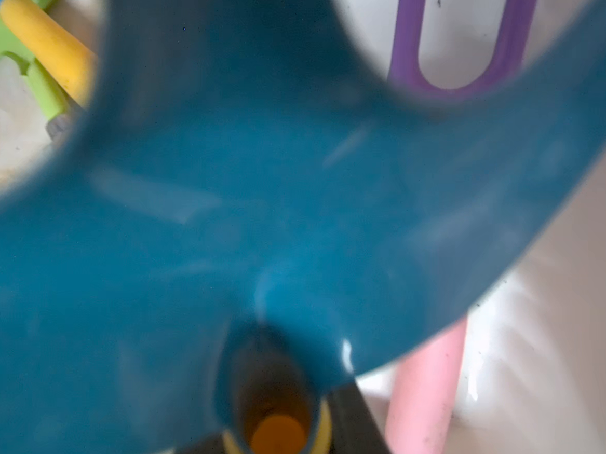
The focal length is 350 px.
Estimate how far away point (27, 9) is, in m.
0.17
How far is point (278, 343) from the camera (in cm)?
10.2
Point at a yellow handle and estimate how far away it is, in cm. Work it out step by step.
Pixel: (63, 53)
Edges: (37, 59), (65, 30)
Size in the image = √((65 − 37)² + (59 − 30)²) = 40 px
Physical size ≈ 1.9 cm
Distance = focal length × physical size / size in the image = 350 × 1.9 / 40 = 16.6 cm
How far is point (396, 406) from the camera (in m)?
0.16
